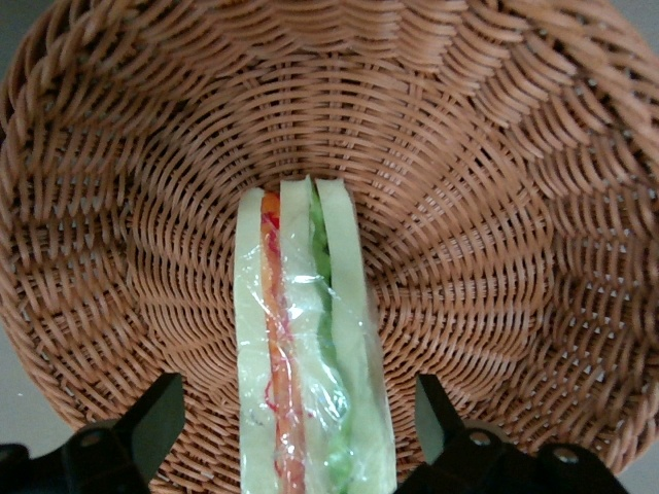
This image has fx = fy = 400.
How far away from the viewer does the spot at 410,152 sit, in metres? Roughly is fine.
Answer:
0.17 m
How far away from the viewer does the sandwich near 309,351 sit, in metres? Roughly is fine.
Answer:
0.14 m
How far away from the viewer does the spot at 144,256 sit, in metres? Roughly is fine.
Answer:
0.21 m
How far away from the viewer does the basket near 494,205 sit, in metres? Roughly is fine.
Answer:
0.17 m
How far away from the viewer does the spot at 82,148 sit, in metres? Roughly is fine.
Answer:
0.17 m
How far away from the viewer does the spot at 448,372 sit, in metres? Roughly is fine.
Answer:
0.21 m
